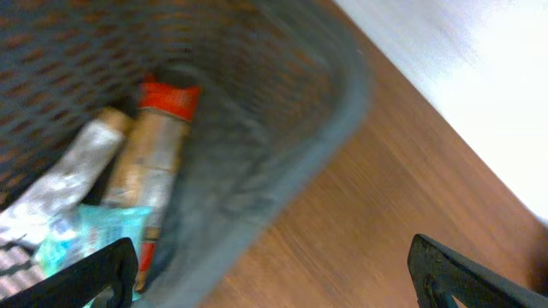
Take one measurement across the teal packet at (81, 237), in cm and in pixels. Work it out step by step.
Actual size ~ 13.4 cm
Edge pixels: (40, 246), (145, 223)
Size in pixels = sqrt((145 - 40)**2 + (246 - 223)**2) = 107 px
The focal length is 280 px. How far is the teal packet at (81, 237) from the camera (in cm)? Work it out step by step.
Distance = focal length * actual size / size in pixels = 280 * 13.4 / 107 = 35.1 cm
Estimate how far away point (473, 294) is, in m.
0.068
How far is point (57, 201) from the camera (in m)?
0.363
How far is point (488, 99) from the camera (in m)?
0.487
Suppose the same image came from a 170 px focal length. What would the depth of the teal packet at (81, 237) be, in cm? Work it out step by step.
Distance = focal length * actual size / size in pixels = 170 * 13.4 / 107 = 21.3 cm
